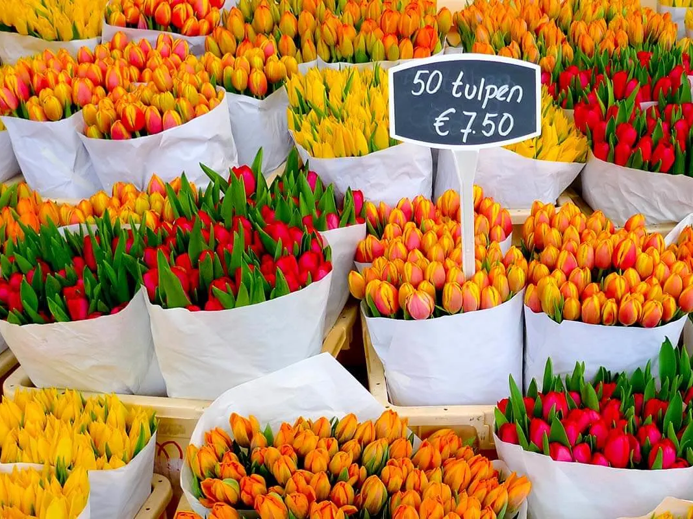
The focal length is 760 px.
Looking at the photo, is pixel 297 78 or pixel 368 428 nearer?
pixel 368 428

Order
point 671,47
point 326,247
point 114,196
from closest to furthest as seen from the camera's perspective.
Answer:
1. point 326,247
2. point 114,196
3. point 671,47

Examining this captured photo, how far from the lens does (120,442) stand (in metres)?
1.13

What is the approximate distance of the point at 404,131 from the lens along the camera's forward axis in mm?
1149

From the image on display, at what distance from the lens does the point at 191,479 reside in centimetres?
108

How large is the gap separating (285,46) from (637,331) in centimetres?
110

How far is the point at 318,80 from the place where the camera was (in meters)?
1.67

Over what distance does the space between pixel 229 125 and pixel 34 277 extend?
63 centimetres

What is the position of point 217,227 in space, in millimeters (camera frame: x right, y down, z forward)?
(-221, -55, 1302)

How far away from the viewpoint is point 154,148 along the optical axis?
160 cm

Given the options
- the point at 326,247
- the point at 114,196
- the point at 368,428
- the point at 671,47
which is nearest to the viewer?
the point at 368,428

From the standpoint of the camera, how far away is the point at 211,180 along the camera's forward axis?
1.57m

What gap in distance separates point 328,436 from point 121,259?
17.7 inches

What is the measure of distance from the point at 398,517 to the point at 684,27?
188 centimetres

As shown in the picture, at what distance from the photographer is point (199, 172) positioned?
65.8 inches

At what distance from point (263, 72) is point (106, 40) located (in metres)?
0.49

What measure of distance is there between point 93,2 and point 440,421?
148 centimetres

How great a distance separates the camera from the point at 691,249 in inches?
53.5

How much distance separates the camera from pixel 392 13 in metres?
1.85

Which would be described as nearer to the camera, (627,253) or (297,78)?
(627,253)

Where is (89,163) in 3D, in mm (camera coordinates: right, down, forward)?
(-588, -221, 1739)

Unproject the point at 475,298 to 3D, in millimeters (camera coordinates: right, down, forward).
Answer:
(203, 61, 1190)

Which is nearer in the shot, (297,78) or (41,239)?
(41,239)
